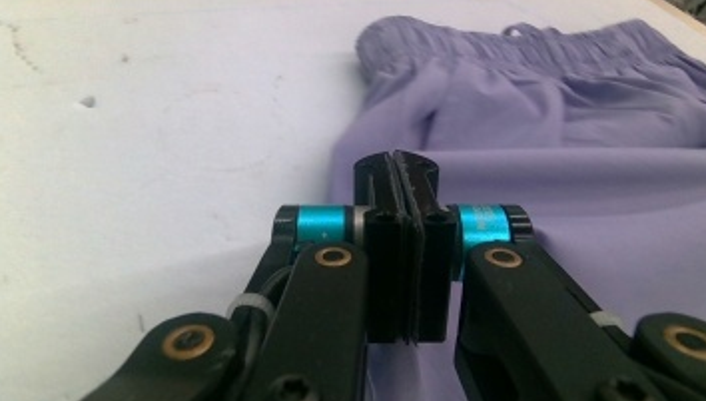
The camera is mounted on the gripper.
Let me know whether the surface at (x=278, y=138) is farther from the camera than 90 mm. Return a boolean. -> True
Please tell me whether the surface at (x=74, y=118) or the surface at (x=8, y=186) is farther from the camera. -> The surface at (x=74, y=118).
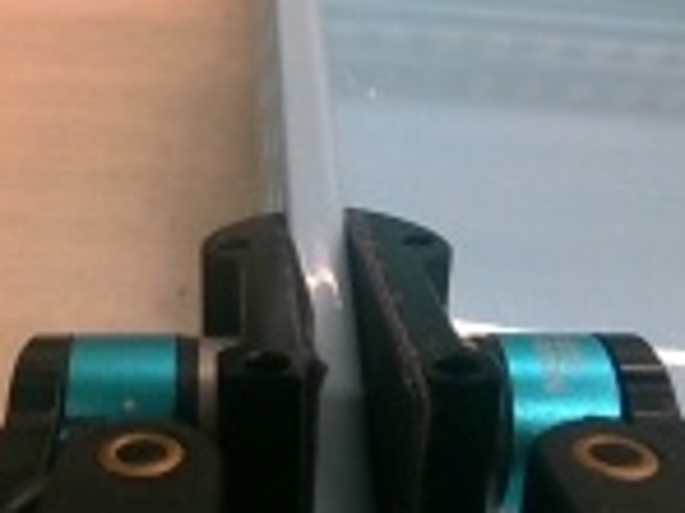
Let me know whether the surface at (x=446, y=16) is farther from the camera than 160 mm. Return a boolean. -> True
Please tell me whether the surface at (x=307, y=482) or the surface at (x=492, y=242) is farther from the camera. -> The surface at (x=492, y=242).
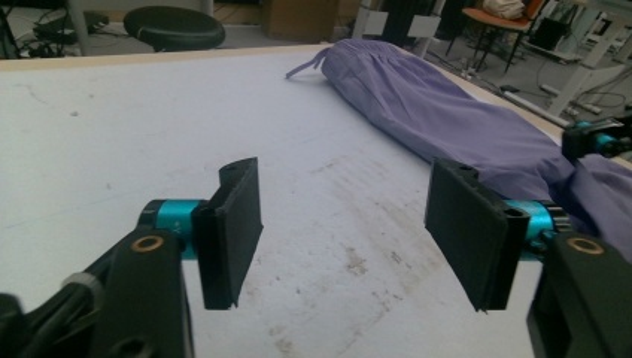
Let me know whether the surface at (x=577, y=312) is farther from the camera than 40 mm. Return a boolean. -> True
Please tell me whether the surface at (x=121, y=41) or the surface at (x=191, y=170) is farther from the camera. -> The surface at (x=121, y=41).
